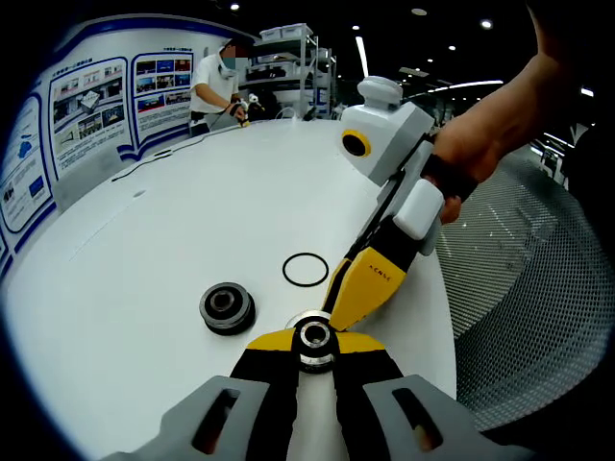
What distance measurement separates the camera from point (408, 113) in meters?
0.120

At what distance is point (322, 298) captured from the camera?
0.551 ft

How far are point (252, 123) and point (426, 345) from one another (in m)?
1.688

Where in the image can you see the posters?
[91,109]

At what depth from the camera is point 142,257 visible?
0.641ft

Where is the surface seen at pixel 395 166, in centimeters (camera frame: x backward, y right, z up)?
(-15.0, 6.8, 5.7)

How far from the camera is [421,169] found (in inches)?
4.43

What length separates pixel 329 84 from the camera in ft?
9.163

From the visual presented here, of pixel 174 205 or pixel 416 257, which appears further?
pixel 174 205

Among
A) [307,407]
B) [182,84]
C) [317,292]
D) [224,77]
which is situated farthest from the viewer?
[182,84]

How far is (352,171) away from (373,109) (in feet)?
0.954

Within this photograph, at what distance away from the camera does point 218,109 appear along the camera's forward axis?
4.002ft

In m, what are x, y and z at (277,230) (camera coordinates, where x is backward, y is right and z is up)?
(-0.246, -0.042, 0.007)

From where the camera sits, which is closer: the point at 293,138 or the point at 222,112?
the point at 293,138

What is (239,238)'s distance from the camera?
0.756 feet

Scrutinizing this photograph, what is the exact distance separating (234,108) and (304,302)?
4.484ft

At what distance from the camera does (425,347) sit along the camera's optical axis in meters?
0.125

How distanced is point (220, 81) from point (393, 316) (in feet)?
5.655
